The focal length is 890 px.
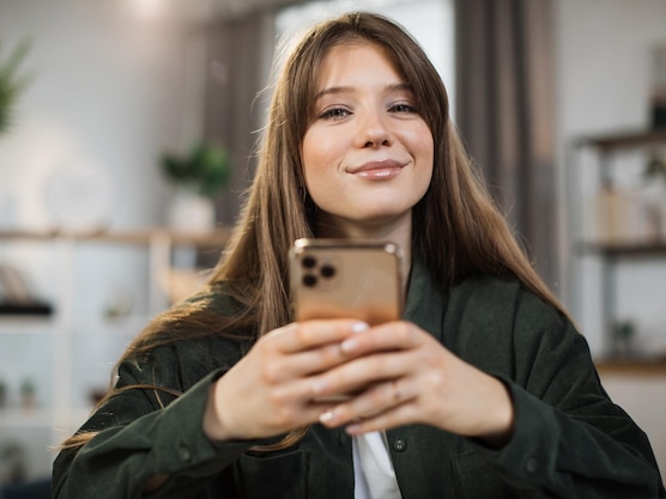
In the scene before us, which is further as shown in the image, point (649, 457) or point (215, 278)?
point (215, 278)

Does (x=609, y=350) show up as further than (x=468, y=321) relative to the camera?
Yes

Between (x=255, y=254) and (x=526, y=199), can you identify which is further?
(x=526, y=199)

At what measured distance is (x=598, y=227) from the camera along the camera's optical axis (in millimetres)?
4137

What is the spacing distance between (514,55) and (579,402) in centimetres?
368

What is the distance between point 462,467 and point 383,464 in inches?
4.1

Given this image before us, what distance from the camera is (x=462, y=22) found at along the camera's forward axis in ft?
15.4

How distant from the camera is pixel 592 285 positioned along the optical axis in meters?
4.34

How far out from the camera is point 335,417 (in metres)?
0.75

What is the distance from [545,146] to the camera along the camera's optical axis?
4.44 metres

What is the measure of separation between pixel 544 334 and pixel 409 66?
41 centimetres

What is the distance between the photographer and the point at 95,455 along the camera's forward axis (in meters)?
0.97

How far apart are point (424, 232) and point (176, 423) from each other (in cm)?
60

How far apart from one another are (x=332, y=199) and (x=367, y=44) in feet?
0.73

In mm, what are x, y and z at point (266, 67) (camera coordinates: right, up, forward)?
(-417, 1141, 5607)

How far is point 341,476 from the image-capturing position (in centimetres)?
117

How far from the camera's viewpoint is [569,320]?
1.27 meters

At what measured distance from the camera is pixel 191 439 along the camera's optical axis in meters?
0.86

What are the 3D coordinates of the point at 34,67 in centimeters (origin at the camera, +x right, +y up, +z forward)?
(-168, 102, 501)

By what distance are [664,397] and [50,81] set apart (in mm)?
3677

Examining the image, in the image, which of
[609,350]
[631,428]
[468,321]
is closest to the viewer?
[631,428]

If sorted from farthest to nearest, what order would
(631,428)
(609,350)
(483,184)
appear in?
(609,350) → (483,184) → (631,428)

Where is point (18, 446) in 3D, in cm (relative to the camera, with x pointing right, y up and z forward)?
(-166, -105, 472)
